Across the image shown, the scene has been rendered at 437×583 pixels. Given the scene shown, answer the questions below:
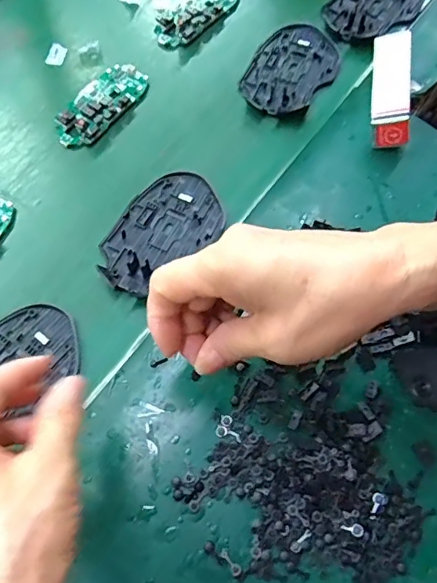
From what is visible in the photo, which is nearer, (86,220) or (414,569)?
(414,569)

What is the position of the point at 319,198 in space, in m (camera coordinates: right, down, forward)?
(0.078, -0.071, 0.396)

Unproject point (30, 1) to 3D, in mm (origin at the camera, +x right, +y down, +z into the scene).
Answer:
(-197, -303, 534)

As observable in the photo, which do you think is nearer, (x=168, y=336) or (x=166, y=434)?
(x=168, y=336)

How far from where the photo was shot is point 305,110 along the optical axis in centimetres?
42.6

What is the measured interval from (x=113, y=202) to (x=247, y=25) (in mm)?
232

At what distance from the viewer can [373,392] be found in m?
0.324

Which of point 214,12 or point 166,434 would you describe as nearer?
point 166,434

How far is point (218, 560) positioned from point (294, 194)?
26.2 cm

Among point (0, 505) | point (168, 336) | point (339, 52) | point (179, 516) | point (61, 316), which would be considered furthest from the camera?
point (339, 52)

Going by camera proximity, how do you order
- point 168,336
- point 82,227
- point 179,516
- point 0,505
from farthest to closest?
point 82,227, point 179,516, point 168,336, point 0,505

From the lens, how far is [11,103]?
449 mm

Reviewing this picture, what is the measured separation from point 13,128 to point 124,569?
0.358 meters

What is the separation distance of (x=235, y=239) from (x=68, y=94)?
11.81 inches

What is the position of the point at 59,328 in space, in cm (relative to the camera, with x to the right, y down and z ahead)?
(-11.1, 2.7, 34.7)

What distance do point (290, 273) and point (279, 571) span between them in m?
0.177

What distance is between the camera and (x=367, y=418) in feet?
1.030

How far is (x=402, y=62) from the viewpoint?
1.341 feet

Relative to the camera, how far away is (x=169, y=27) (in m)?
0.478

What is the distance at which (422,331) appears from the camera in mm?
264

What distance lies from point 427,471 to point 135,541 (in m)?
0.180

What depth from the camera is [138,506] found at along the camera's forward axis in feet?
0.957

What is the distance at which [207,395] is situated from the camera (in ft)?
1.058
